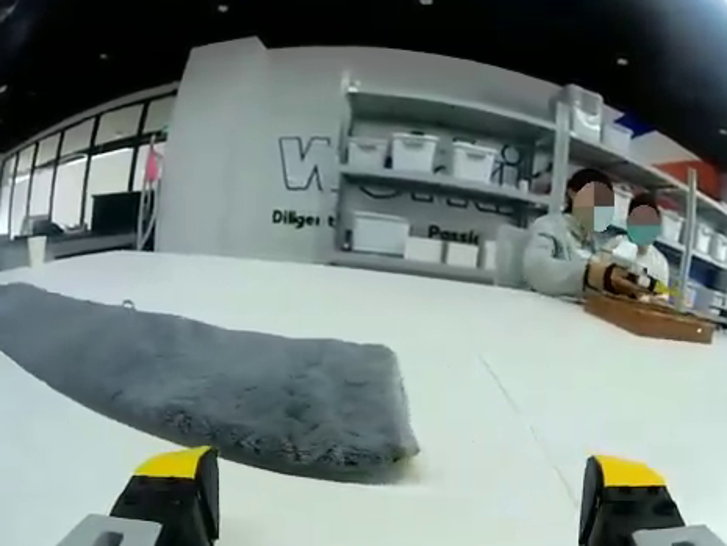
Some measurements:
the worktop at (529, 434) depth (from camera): 7.4 inches
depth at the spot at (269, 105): 101.0 inches
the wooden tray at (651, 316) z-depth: 19.3 inches
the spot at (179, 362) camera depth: 8.9 inches
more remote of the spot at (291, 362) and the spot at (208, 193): the spot at (208, 193)
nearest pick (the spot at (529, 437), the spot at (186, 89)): the spot at (529, 437)
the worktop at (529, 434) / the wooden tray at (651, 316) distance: 22.3 inches
